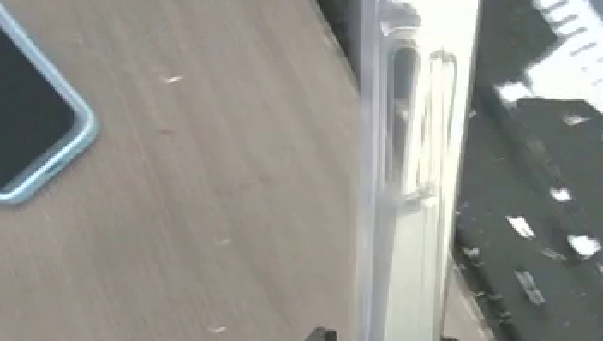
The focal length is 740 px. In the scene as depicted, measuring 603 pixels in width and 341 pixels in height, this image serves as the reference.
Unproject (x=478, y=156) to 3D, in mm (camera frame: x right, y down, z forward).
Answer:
(97, -8, 401)

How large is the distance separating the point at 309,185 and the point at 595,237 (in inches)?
6.27

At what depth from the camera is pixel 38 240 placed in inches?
17.97

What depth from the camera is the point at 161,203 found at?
44.4 centimetres

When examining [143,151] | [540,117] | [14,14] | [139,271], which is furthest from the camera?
[14,14]

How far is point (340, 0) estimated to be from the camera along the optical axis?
18.19 inches

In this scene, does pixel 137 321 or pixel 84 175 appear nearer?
pixel 137 321

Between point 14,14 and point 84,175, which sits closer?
point 84,175

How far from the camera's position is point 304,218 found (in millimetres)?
417

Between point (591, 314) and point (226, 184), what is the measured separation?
0.705 ft

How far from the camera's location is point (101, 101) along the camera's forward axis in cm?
48.1

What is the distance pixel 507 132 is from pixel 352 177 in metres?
0.09

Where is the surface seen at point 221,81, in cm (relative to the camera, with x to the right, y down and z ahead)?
(-4.6, -5.2, 46.4)

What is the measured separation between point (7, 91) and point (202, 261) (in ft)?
0.56

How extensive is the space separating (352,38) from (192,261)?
160 mm

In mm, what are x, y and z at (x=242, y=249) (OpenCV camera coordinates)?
(-32, 45, 419)

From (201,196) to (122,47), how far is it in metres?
0.12

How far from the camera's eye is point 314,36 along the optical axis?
45.9 centimetres

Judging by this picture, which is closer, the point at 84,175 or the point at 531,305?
the point at 531,305

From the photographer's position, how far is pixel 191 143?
454mm

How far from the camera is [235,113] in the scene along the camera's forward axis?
453mm

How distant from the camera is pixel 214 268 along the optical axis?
1.377 ft

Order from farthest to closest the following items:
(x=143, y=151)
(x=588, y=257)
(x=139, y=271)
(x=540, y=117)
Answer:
(x=143, y=151) → (x=139, y=271) → (x=540, y=117) → (x=588, y=257)
